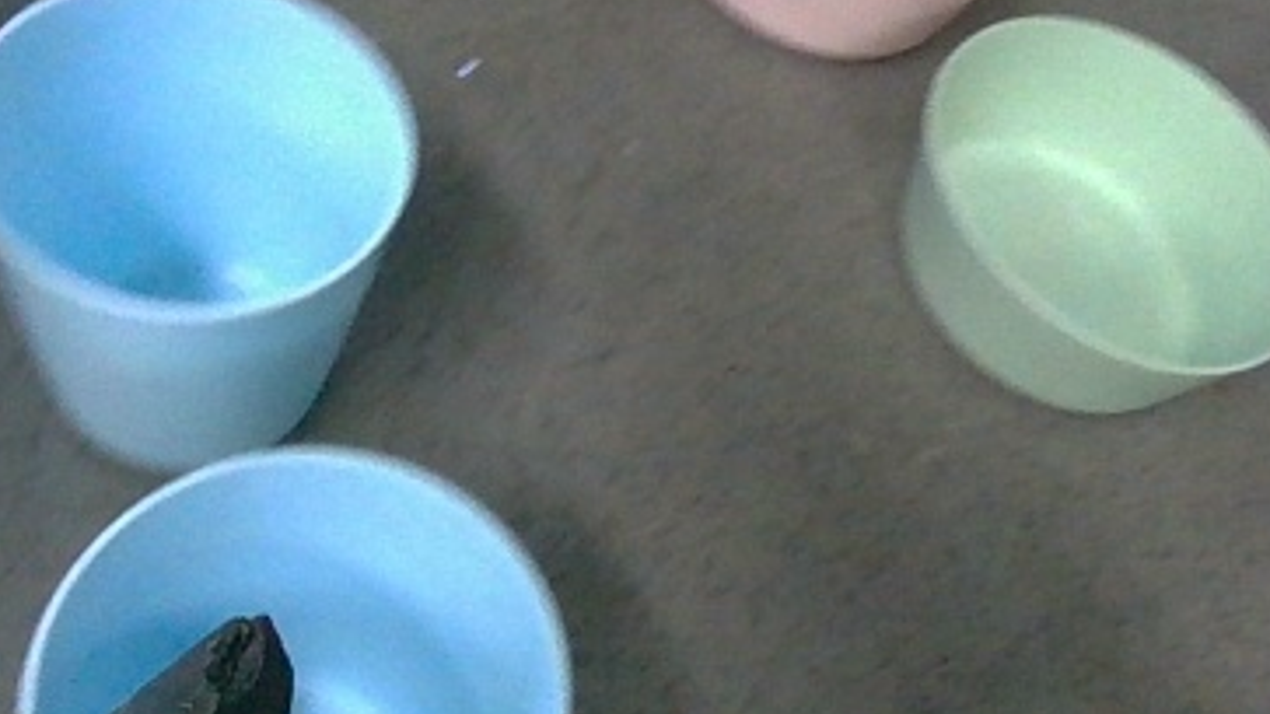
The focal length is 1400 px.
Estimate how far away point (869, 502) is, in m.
0.353
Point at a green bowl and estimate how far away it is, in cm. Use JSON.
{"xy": [1110, 229], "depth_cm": 42.9}
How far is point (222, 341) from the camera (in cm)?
23.9
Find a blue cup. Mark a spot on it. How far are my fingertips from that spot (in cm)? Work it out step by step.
Where the fingertips would meet: at (808, 644), depth ≈ 10.0 cm
Blue cup: at (180, 148), depth ≈ 28.9 cm
Ahead = object depth - fingertip depth = 28.9 - 10.0 = 18.9 cm
Right of the fingertips ≈ -11.6 cm
Down from the fingertips ≈ -6.1 cm
Distance = √(ahead² + right² + down²) = √(18.9² + (-11.6)² + (-6.1)²) = 23.0 cm
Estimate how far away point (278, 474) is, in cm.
22.3
